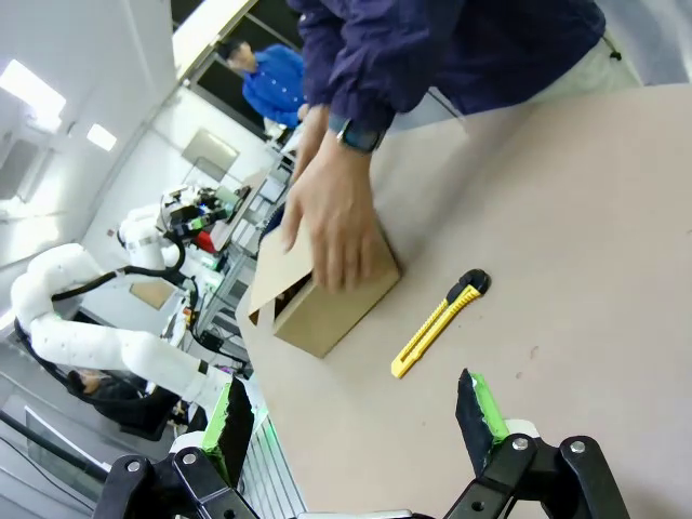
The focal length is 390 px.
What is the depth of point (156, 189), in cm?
533.6
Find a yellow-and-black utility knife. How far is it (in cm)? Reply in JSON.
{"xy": [438, 322], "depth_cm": 39.9}
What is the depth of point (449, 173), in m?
0.563
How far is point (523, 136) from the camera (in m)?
0.452
